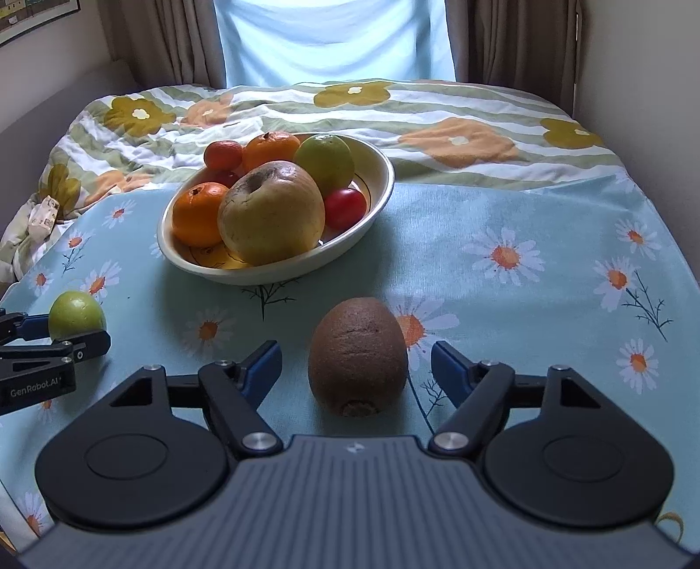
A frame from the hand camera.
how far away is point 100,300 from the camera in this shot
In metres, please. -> 0.232 m
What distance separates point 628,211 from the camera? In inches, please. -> 9.6 in
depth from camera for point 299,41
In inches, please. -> 49.4 in
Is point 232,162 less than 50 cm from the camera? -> yes
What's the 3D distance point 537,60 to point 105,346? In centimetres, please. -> 155.3 cm
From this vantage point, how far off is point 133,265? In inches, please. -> 10.2 in
